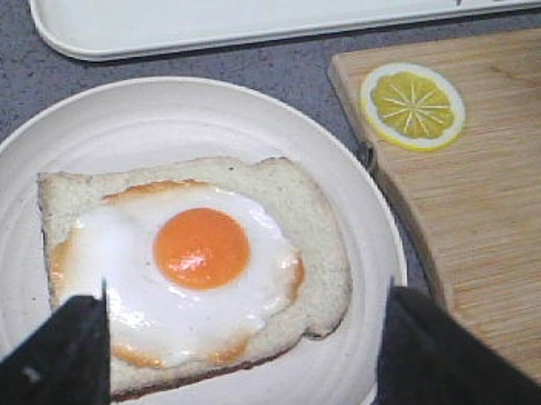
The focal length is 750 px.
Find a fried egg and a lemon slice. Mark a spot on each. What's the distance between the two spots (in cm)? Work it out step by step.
Fried egg: pixel (194, 262), depth ≈ 32.5 cm
Lemon slice: pixel (410, 103), depth ≈ 40.8 cm
Difference in the image plane ≈ 13.4 cm
Depth difference = 40.8 - 32.5 = 8.3 cm
Total distance = √(difference in the image plane² + depth difference²) = √(13.4² + 8.3²) = 15.8 cm
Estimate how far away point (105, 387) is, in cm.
11.1
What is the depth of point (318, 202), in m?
0.36
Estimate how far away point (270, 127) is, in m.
0.39
